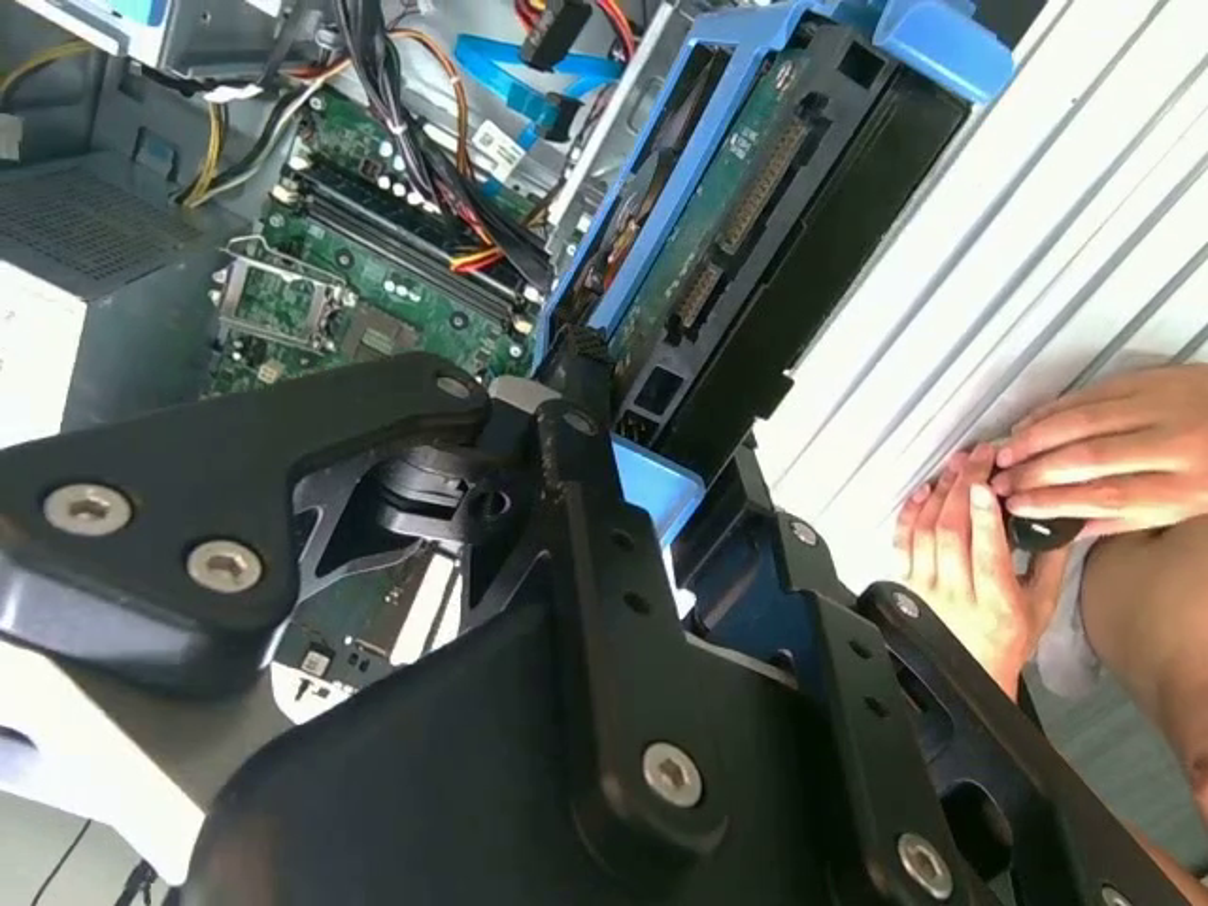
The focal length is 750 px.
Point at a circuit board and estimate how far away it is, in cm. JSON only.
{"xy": [765, 136], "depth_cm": 11.8}
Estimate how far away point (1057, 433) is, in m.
0.444
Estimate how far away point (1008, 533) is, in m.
0.460
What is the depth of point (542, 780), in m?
0.064
